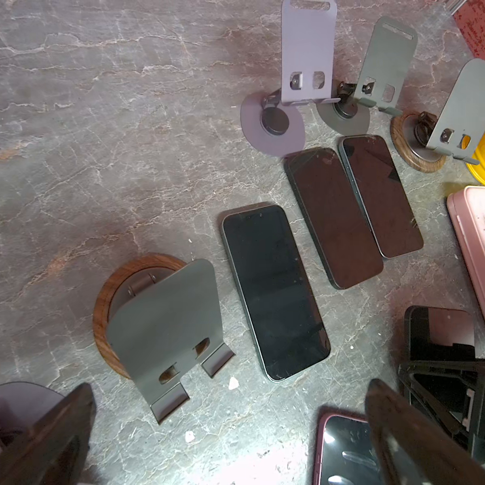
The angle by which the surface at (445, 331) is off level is 3 degrees.
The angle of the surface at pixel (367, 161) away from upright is 88 degrees.
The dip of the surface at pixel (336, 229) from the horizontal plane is 2 degrees.
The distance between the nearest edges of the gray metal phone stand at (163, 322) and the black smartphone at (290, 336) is 3 cm.
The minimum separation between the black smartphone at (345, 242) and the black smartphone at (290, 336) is 3 cm.
